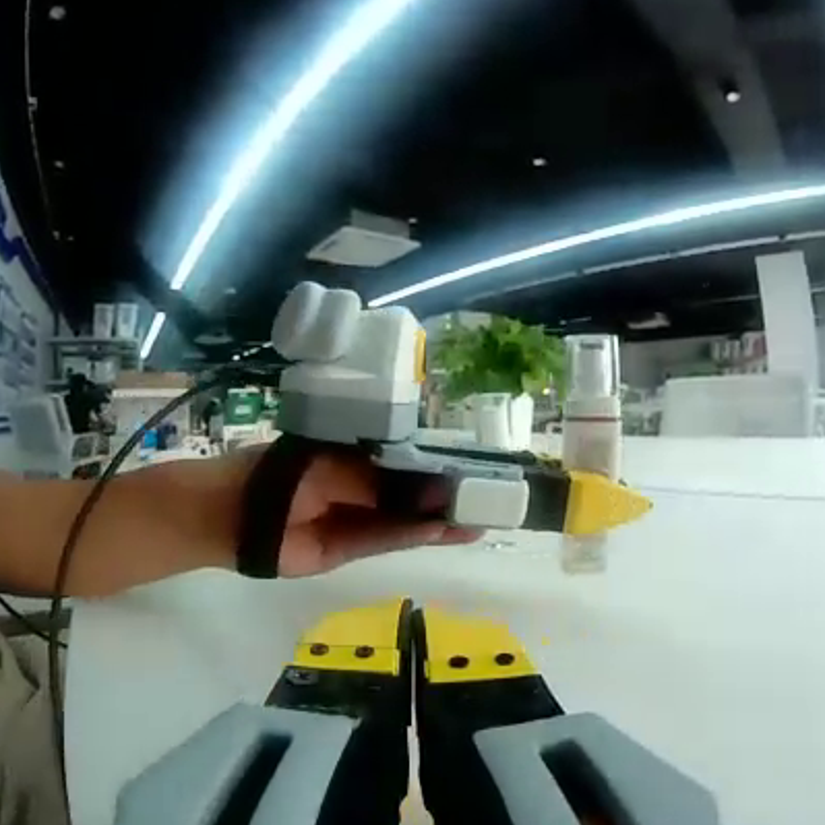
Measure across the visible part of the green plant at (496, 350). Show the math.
Physical span ≈ 17.1 cm
Endpoints: (496, 317), (496, 391)
Span in the image = 391 − 317 = 74 px
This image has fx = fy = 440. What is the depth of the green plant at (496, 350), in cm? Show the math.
Distance from the camera = focal length × physical span / span in the image = 440 × 17.1 / 74 = 101.7 cm
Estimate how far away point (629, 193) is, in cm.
306.4
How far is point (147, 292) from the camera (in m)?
4.560
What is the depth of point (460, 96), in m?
2.219
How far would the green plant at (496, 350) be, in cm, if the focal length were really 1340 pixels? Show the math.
Distance from the camera = focal length × physical span / span in the image = 1340 × 17.1 / 74 = 309.6 cm
